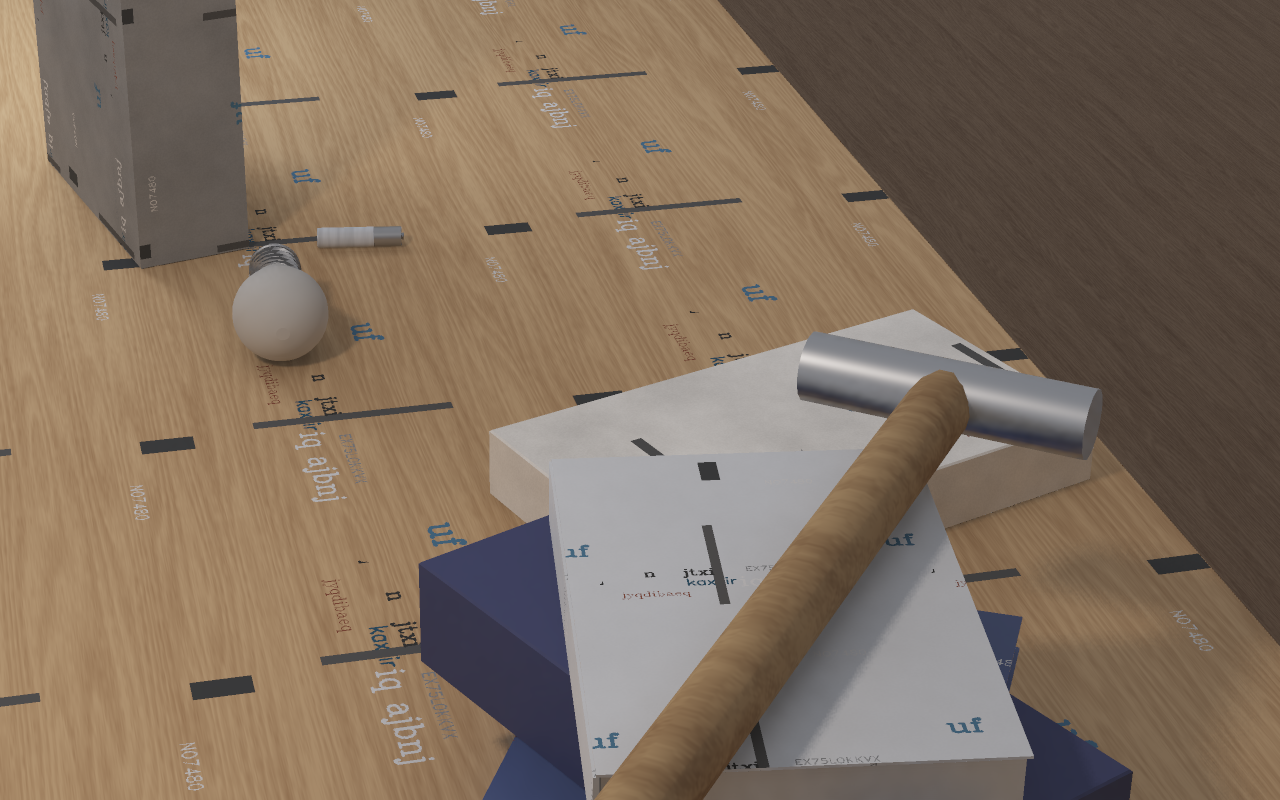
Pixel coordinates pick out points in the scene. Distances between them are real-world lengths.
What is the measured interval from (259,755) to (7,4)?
87.2cm

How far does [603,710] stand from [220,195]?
2.022ft

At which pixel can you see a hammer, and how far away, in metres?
(844, 536), 0.877 metres

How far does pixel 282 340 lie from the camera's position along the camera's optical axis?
1256 mm

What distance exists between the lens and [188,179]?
1.360 m

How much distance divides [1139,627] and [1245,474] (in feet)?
6.864

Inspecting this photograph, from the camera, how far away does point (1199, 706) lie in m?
1.032

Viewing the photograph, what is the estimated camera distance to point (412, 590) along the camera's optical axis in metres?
1.097

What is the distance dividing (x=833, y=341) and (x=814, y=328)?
322mm

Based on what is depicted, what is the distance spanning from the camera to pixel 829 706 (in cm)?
83.2

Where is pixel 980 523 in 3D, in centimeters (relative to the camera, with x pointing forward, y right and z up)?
(115.4, 14.7, -5.3)

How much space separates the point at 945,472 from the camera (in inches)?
44.64

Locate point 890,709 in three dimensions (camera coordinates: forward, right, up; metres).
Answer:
(0.831, 0.078, -0.096)

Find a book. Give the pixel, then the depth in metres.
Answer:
(855, 690), 0.840 metres

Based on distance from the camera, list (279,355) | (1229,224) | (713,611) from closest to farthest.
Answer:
1. (713,611)
2. (279,355)
3. (1229,224)

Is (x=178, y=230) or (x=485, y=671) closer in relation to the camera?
(x=485, y=671)

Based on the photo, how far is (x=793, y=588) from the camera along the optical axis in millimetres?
845

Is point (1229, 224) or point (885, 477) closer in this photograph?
point (885, 477)

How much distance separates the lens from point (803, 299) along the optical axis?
4.434ft
